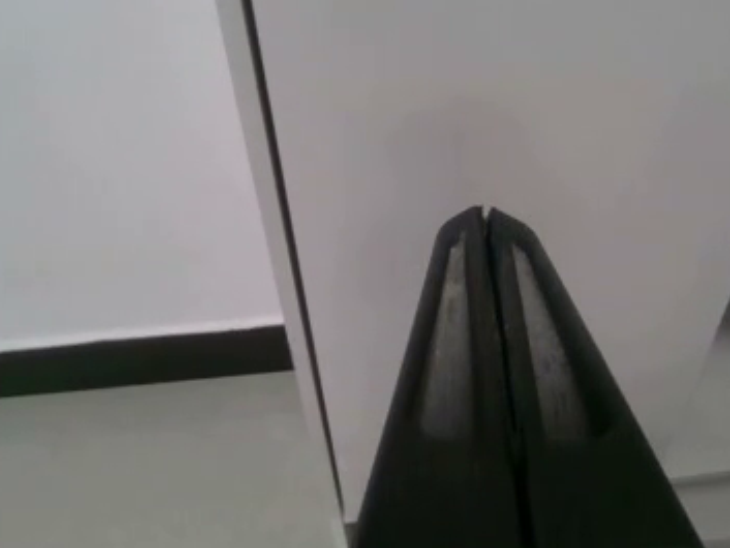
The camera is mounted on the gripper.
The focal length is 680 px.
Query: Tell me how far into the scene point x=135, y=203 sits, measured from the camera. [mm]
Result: 633
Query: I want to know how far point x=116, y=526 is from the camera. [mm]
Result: 679
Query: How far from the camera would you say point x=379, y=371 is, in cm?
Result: 37.4
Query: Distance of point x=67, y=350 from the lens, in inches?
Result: 29.4
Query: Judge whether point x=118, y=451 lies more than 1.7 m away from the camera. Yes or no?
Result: No
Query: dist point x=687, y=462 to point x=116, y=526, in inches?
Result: 20.9
